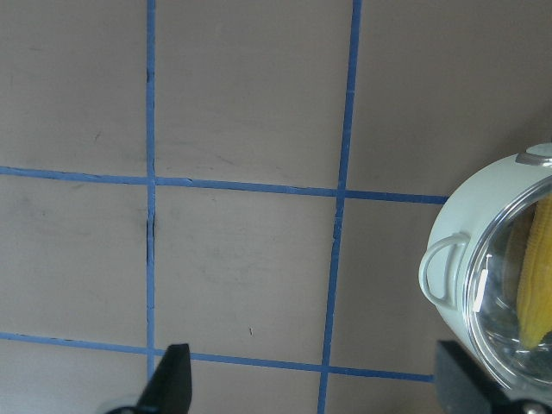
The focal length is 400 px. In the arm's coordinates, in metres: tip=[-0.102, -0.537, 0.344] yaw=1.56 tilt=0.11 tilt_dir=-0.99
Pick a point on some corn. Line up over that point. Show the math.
Corn: pixel (533, 305)
Going straight down, the gripper lands at: (312, 209)
Offset right in the image ≈ 0.235 m
Offset up in the image ≈ -0.092 m
Image right, in the arm's axes = (cos(yaw), sin(yaw)) = (cos(1.56), sin(1.56)) = (0.011, 1.000)
Image up, in the arm's axes = (-sin(yaw), cos(yaw)) = (-1.000, 0.011)
Move = offset right × image right + offset up × image up = 0.235 × (0.011, 1.000) + (-0.092) × (-1.000, 0.011) = (0.095, 0.234) m
Goal = tip + move = (-0.102, -0.537) + (0.095, 0.234) = (-0.007, -0.303) m
Distance to move = √(0.095² + 0.234²) = 0.253 m
Lined up already (within 0.02 m)? 0.253 ≥ 0.02, so no
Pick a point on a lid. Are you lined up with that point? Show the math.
Lid: pixel (509, 292)
Going straight down, the gripper lands at: (312, 209)
Offset right in the image ≈ 0.217 m
Offset up in the image ≈ -0.085 m
Image right, in the arm's axes = (cos(yaw), sin(yaw)) = (cos(1.56), sin(1.56)) = (0.011, 1.000)
Image up, in the arm's axes = (-sin(yaw), cos(yaw)) = (-1.000, 0.011)
Move = offset right × image right + offset up × image up = 0.217 × (0.011, 1.000) + (-0.085) × (-1.000, 0.011) = (0.087, 0.216) m
Goal = tip + move = (-0.102, -0.537) + (0.087, 0.216) = (-0.015, -0.321) m
Distance to move = √(0.087² + 0.216²) = 0.233 m
Lined up (within 0.02 m)? 0.233 ≥ 0.02, so no
